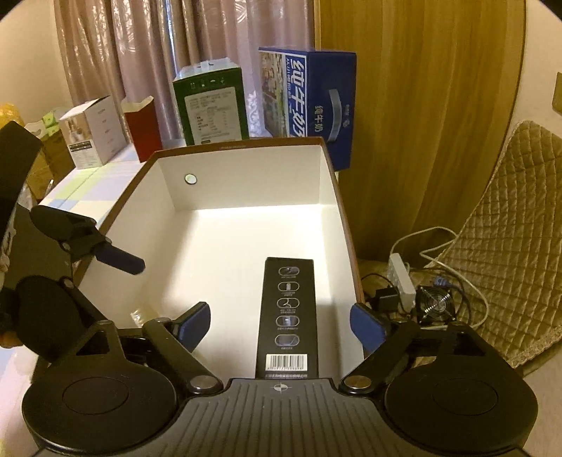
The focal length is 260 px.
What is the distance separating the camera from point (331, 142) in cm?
43.1

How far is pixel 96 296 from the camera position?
0.215 meters

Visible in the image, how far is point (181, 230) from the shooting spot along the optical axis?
1.282ft

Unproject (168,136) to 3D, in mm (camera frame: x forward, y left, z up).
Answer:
(1491, 721, 688)

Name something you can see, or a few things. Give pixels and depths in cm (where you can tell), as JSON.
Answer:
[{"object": "red box", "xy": [141, 127], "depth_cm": 52.4}, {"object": "green box", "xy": [211, 105], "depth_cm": 42.2}, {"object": "quilted cushion", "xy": [509, 229]}, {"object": "big carton", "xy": [246, 183], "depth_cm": 38.4}, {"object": "long black product box", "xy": [288, 309], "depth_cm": 20.0}, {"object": "power strip", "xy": [400, 278], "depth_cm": 60.3}]

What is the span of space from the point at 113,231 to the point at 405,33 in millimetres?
621

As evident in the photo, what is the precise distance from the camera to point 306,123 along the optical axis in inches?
15.83

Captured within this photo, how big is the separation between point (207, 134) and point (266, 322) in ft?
1.311

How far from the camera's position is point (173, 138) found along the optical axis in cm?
148.6

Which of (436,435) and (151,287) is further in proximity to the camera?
(151,287)

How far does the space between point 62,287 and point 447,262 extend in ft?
2.673

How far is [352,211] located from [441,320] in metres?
0.388

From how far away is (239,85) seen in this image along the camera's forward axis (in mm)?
408

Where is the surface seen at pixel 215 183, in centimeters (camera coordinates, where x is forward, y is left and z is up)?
(38.4, 9.7, 9.1)

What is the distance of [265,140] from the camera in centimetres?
33.7

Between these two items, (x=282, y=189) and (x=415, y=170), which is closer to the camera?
(x=282, y=189)

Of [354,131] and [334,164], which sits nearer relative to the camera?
[334,164]

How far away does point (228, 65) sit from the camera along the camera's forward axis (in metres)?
0.428
